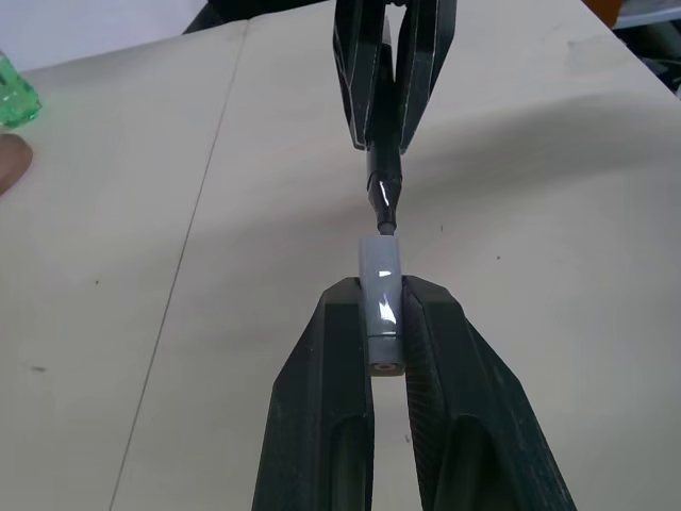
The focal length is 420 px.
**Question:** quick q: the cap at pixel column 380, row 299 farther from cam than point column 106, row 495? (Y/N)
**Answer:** N

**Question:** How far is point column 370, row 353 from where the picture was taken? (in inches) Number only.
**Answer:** 3.5

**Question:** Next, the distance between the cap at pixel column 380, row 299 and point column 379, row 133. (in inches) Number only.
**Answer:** 2.1

